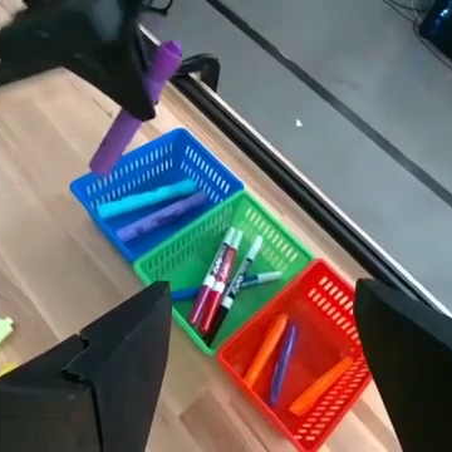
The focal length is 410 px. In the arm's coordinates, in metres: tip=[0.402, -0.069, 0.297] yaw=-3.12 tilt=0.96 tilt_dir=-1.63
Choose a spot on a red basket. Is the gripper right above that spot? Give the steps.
Red basket: pixel (315, 300)
Where the gripper would land: (198, 442)
Gap right in the image ≈ 0.121 m
Gap up in the image ≈ 0.141 m
Image right, in the arm's axes = (cos(yaw), sin(yaw)) = (cos(-3.12), sin(-3.12)) = (-1.000, -0.022)
Image up, in the arm's axes = (-sin(yaw), cos(yaw)) = (0.022, -1.000)
Move = gap right * image right + gap up * image up = 0.121 * (-1.000, -0.022) + 0.141 * (0.022, -1.000) = (-0.118, -0.144) m
Goal = tip + move = (0.402, -0.069) + (-0.118, -0.144) = (0.284, -0.213) m
Length of the move = sqrt((-0.118)^2 + (-0.144)^2) = 0.186 m
Lined up (within 0.02 m)? 0.186 >= 0.02, so no
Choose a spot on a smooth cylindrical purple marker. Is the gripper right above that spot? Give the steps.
Smooth cylindrical purple marker: pixel (165, 64)
Where the gripper would land: (198, 442)
Gap right in the image ≈ -0.047 m
Gap up in the image ≈ 0.199 m
Image right, in the arm's axes = (cos(yaw), sin(yaw)) = (cos(-3.12), sin(-3.12)) = (-1.000, -0.022)
Image up, in the arm's axes = (-sin(yaw), cos(yaw)) = (0.022, -1.000)
Move = gap right * image right + gap up * image up = -0.047 * (-1.000, -0.022) + 0.199 * (0.022, -1.000) = (0.051, -0.198) m
Goal = tip + move = (0.402, -0.069) + (0.051, -0.198) = (0.453, -0.267) m
Length of the move = sqrt(0.051^2 + (-0.198)^2) = 0.204 m
Lined up (within 0.02 m)? 0.204 >= 0.02, so no
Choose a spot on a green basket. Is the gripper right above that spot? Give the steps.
Green basket: pixel (176, 263)
Where the gripper would land: (198, 442)
Gap right in the image ≈ -0.033 m
Gap up in the image ≈ 0.171 m
Image right, in the arm's axes = (cos(yaw), sin(yaw)) = (cos(-3.12), sin(-3.12)) = (-1.000, -0.022)
Image up, in the arm's axes = (-sin(yaw), cos(yaw)) = (0.022, -1.000)
Move = gap right * image right + gap up * image up = -0.033 * (-1.000, -0.022) + 0.171 * (0.022, -1.000) = (0.037, -0.170) m
Goal = tip + move = (0.402, -0.069) + (0.037, -0.170) = (0.439, -0.239) m
Length of the move = sqrt(0.037^2 + (-0.170)^2) = 0.174 m
Lined up (within 0.02 m)? 0.174 >= 0.02, so no
